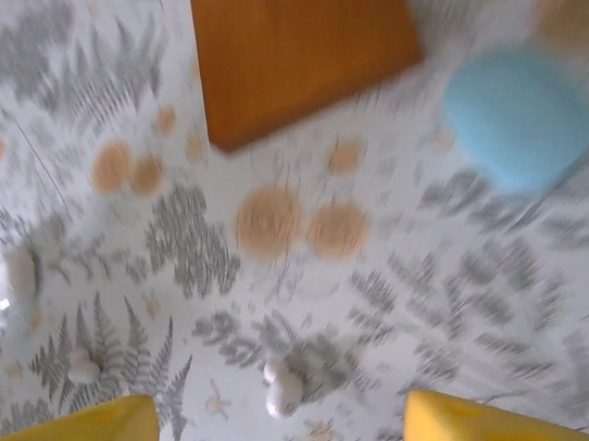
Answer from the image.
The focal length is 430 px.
Question: The light blue pebble-shaped case near (517, 117) gets reached by a sideways scan starting at the image centre if the scan goes which way, right or left?
Answer: right

Question: If the photo were rotated a quarter turn clockwise, would the light blue pebble-shaped case near (517, 117) end up nearer the bottom or top?
Answer: bottom

